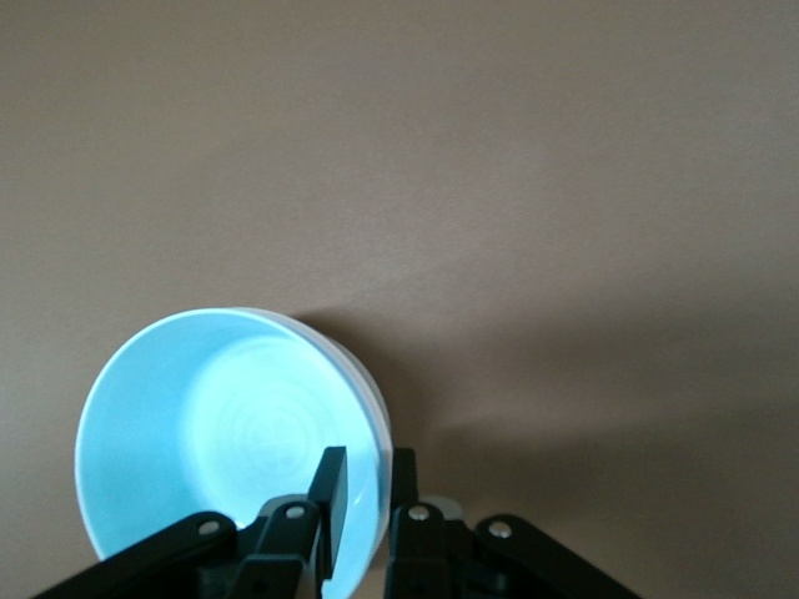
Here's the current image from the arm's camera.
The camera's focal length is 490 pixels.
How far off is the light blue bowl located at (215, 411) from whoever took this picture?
Its depth is about 21.5 centimeters.
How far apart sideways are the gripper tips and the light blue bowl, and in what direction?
7.3 centimeters to the left, more or less.
